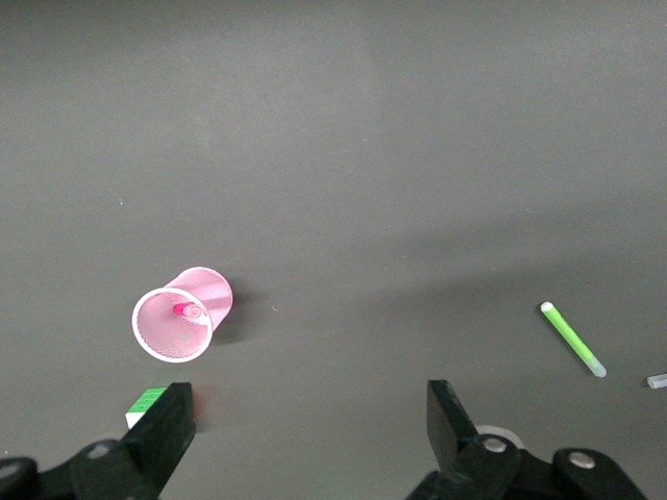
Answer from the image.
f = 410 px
(1) Please tell me the depth of the cup located at (x=212, y=292) as seen from the camera. Roughly is fine. Reply in plain English.
Solution: In this image, the depth of the cup located at (x=212, y=292) is roughly 49 cm.
(2) Can you tell how far pixel (x=528, y=102) is from the camera? Roughly is fine. Reply in plain English.
Solution: Pixel (x=528, y=102) lies at roughly 47 cm from the camera.
(3) What's the depth to pixel (x=419, y=175)? Roughly is fine. Reply in plain English.
Solution: The z-distance from the camera to pixel (x=419, y=175) is 49 cm.
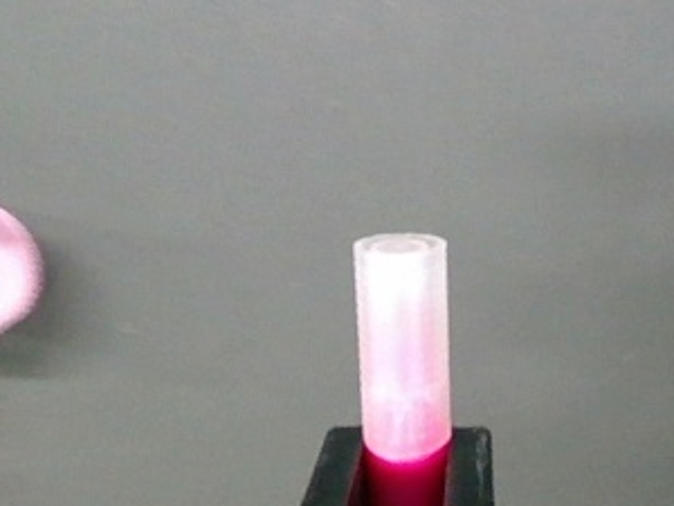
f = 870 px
(4) Please tell me the depth of the pink marker located at (x=403, y=403) as seen from the camera. Roughly is fine. Reply in plain English.
Solution: In this image, the depth of the pink marker located at (x=403, y=403) is roughly 15 cm.
(5) Can you tell how far pixel (x=329, y=82) is from the camera? Roughly is fine. Reply in plain English.
Solution: Pixel (x=329, y=82) lies at roughly 46 cm from the camera.
(6) What's the depth to pixel (x=93, y=30)? Roughly is fine. Reply in plain English.
Solution: The z-distance from the camera to pixel (x=93, y=30) is 48 cm.
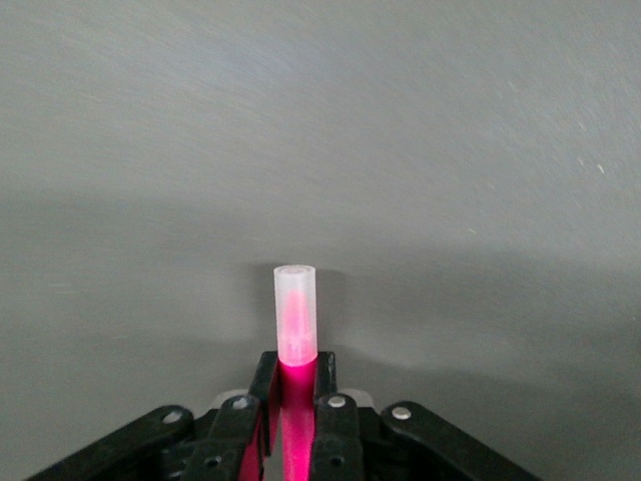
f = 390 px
(7) Please tell me the depth of the pale cap located at (x=297, y=312) as seen from the camera. Roughly is fine. Reply in plain English.
Solution: In this image, the depth of the pale cap located at (x=297, y=312) is roughly 14 cm.
(8) Can you tell how far pixel (x=98, y=303) is from the camera? Roughly is fine. Reply in plain English.
Solution: Pixel (x=98, y=303) lies at roughly 17 cm from the camera.
(9) What's the depth to pixel (x=501, y=109)? Roughly is fine. Reply in plain English.
Solution: The z-distance from the camera to pixel (x=501, y=109) is 15 cm.
